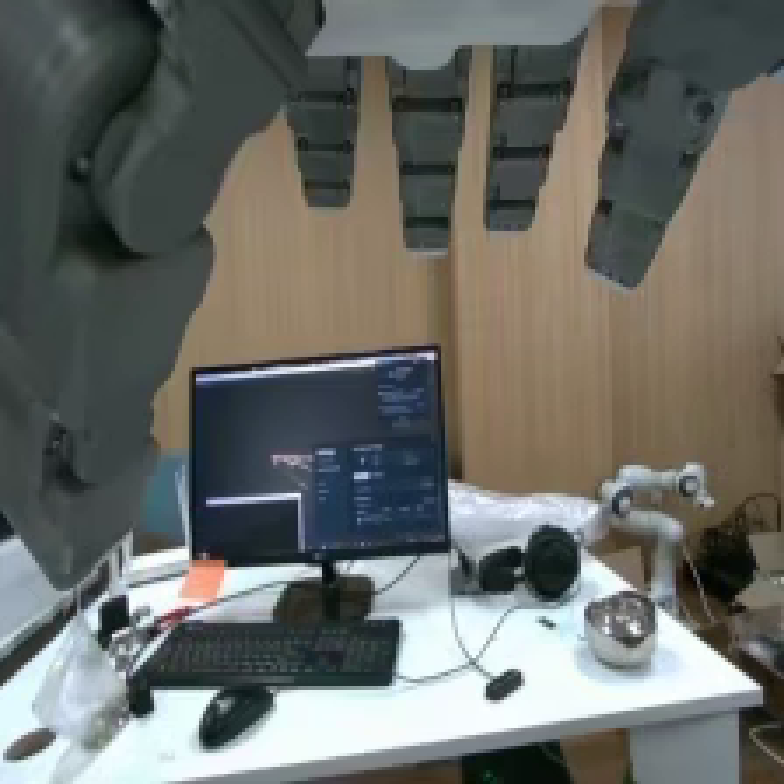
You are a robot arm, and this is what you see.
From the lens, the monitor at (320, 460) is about 40.0 inches away.
